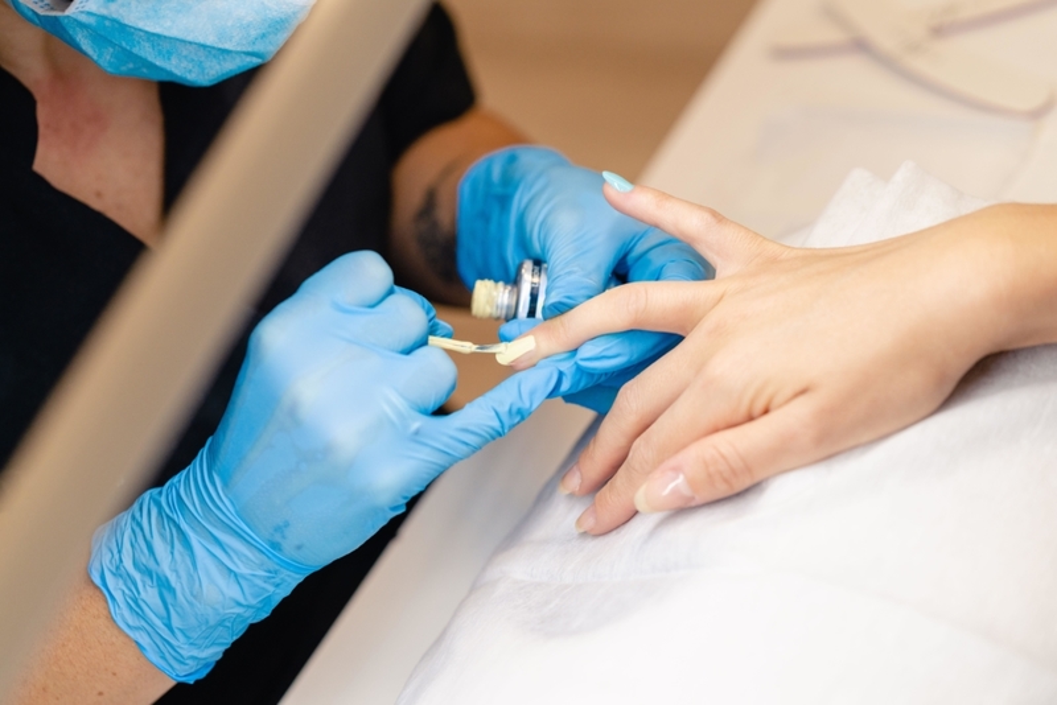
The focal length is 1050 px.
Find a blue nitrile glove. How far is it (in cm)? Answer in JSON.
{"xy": [295, 466], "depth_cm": 39.8}
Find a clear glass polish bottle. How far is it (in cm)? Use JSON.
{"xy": [511, 295], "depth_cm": 46.1}
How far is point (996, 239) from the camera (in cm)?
37.1
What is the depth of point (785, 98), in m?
0.634
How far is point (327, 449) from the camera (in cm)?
39.7
